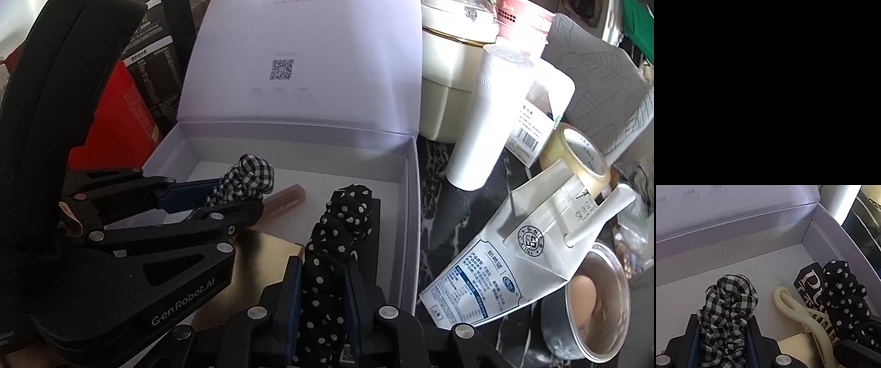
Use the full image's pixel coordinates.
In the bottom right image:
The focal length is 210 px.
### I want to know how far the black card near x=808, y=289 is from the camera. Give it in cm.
17.1 centimeters

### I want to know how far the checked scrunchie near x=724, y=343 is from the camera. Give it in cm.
10.2 centimeters

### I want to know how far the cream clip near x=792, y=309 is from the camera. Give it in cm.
16.8 centimeters

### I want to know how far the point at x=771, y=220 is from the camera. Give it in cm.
16.5 centimeters

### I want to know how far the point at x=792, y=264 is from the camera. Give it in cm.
20.2 centimeters

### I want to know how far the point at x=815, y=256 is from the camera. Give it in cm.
20.4 centimeters

